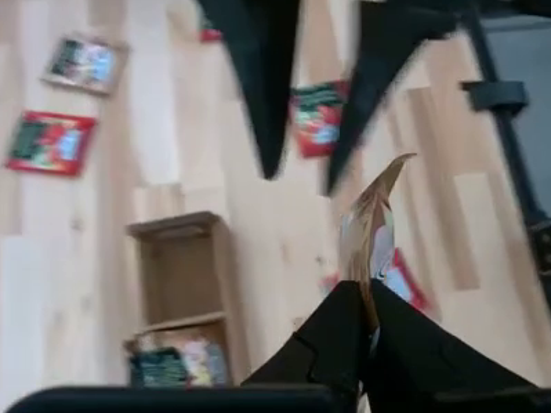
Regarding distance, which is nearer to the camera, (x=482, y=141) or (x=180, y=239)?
(x=180, y=239)

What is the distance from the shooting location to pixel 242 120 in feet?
1.518

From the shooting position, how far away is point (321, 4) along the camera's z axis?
499 millimetres

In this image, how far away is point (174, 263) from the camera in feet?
1.363

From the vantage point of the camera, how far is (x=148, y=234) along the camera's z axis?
379 millimetres

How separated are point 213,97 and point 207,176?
86 millimetres

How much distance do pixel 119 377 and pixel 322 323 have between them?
37.1cm

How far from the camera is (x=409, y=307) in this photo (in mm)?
85

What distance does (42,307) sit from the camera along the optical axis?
42.1cm

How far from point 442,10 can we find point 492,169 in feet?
1.120

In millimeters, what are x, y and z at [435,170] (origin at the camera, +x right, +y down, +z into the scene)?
(159, -36, 431)

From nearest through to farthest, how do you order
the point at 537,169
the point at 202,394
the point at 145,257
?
the point at 202,394 < the point at 145,257 < the point at 537,169

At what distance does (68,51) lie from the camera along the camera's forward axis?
0.499 m

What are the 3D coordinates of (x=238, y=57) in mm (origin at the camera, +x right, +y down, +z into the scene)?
(-13, -53, 162)

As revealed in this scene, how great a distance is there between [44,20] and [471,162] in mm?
479

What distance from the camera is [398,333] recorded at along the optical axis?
0.241ft

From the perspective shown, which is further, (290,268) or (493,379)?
(290,268)
